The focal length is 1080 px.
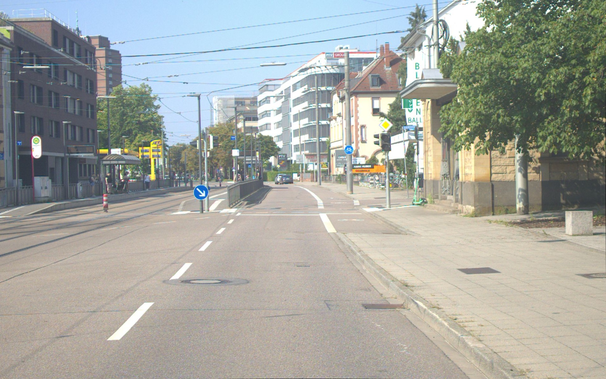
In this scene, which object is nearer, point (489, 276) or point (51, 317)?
point (51, 317)

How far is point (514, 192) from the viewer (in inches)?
1286

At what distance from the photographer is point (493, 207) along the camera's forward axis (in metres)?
32.6

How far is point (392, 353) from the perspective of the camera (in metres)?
9.52

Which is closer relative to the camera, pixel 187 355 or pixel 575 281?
pixel 187 355

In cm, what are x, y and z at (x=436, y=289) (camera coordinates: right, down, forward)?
(175, 133, 1390)

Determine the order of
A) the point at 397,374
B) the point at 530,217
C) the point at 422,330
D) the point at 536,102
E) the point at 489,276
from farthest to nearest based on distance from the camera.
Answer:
the point at 530,217
the point at 536,102
the point at 489,276
the point at 422,330
the point at 397,374

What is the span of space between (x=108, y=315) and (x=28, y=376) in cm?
368

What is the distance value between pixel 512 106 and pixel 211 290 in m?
13.4

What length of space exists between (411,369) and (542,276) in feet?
21.8

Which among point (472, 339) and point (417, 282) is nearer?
point (472, 339)

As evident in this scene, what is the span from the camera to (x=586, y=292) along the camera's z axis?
12885 millimetres

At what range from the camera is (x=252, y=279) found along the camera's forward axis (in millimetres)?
16139

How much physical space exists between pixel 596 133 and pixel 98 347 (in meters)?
17.2

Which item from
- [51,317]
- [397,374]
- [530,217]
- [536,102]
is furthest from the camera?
[530,217]

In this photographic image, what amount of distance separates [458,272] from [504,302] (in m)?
3.67

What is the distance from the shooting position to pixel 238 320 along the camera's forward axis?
38.5ft

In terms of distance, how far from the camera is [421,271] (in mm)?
16378

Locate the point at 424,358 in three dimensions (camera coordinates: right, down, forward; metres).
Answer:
(1.07, 1.48, 9.34)

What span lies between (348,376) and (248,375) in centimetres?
79

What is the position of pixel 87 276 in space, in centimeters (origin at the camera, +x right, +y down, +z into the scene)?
(-336, 142, 1700)

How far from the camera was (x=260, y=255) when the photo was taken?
68.6 feet

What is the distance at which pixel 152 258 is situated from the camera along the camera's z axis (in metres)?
20.4
